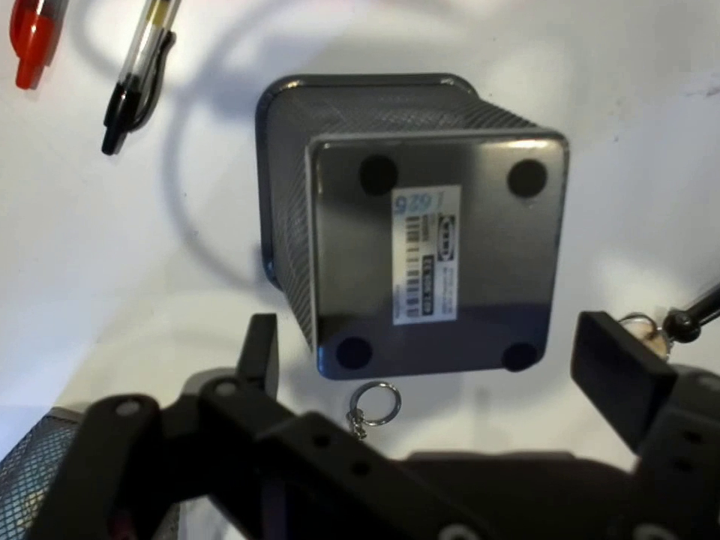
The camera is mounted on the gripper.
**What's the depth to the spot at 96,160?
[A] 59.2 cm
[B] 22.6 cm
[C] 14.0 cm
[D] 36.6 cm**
B

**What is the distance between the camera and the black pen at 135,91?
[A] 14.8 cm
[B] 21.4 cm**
B

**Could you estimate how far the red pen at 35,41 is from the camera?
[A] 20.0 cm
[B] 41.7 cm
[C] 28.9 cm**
A

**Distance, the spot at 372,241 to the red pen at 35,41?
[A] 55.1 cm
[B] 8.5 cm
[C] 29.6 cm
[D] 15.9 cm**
D

